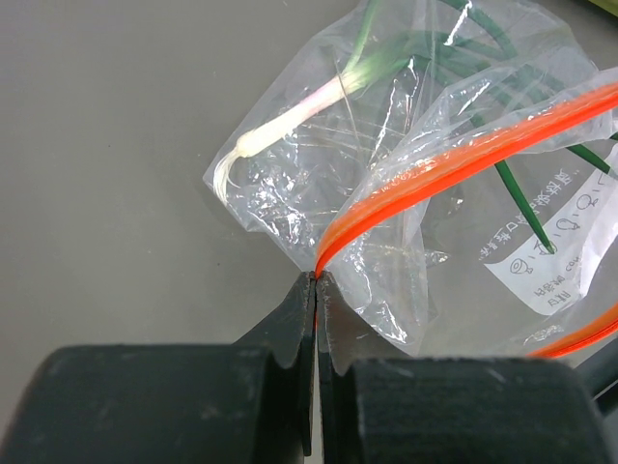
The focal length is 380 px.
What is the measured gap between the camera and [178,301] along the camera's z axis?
24.6cm

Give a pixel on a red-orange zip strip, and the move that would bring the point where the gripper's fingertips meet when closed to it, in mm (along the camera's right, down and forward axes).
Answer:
(463, 159), offset (48, -43, -27)

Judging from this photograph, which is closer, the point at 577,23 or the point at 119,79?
the point at 119,79

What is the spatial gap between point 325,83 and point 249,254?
5.29 inches

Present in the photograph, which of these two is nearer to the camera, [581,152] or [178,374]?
[178,374]

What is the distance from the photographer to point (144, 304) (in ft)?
0.794

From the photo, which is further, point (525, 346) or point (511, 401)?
point (525, 346)

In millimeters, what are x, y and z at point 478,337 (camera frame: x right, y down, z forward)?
(122, 78, 277)

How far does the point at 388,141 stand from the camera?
26.1 centimetres

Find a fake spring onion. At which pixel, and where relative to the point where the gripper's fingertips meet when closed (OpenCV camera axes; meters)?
[309,102], offset (-0.004, -0.111, 0.118)

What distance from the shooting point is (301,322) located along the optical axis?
0.094 meters

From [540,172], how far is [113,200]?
31.2 cm

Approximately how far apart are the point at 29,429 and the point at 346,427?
0.032 metres

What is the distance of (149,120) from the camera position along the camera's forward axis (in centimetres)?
25.6

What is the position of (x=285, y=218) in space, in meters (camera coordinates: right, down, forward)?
(-0.019, -0.009, 0.258)

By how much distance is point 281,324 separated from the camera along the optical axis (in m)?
0.093

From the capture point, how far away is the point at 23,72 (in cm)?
24.6

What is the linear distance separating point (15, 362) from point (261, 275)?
6.14 inches

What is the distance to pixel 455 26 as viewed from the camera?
11.15 inches
